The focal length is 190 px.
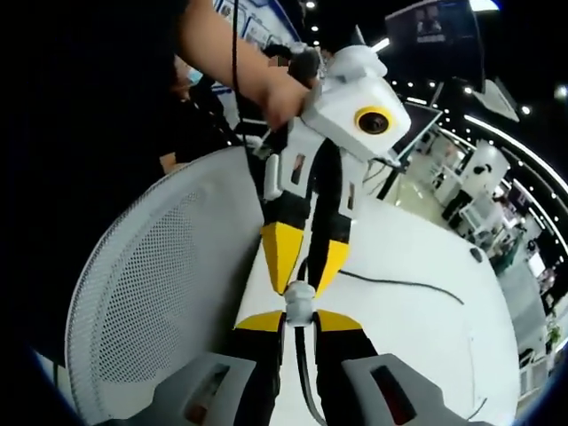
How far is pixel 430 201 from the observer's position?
3022 millimetres

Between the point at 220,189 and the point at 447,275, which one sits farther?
the point at 447,275

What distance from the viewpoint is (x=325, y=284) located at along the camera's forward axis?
133 millimetres

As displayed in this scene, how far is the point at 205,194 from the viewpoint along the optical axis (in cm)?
23.3

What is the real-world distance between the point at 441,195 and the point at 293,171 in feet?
14.216

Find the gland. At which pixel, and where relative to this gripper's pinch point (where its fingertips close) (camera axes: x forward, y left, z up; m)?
(300, 303), offset (-0.011, -0.001, 0.008)

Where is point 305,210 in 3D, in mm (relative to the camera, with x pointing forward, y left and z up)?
(127, -9, 7)

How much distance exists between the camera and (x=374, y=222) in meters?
0.498

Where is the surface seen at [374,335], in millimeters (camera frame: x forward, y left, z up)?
(254, -141, -197)

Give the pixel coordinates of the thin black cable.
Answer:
(303, 364)

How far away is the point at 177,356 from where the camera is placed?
0.147m

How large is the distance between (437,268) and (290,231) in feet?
1.803

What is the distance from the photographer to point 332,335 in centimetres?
7.5

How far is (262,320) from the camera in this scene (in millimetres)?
87

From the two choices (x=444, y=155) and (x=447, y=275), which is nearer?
(x=447, y=275)

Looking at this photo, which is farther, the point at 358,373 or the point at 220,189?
the point at 220,189

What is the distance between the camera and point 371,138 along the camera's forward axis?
0.116 m

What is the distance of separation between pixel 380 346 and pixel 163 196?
385 millimetres

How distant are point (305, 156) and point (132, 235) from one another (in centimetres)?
17.7
